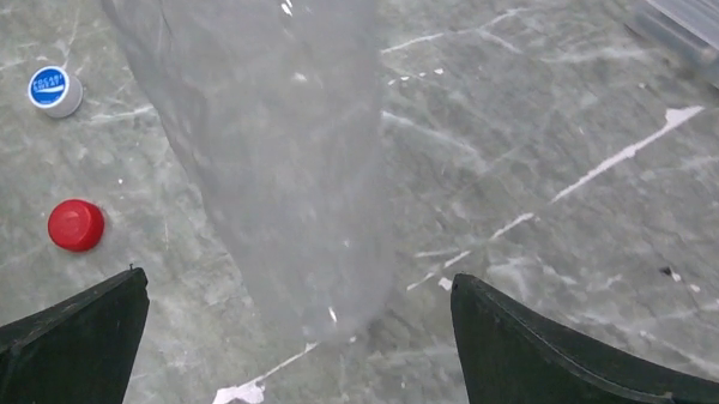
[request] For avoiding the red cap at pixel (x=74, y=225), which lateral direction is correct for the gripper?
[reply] Right
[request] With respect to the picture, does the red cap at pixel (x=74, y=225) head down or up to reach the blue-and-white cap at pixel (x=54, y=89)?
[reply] Up
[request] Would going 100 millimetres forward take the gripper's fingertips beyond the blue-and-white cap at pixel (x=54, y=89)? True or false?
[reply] False
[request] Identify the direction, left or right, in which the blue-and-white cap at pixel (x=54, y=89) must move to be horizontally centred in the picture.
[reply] Right
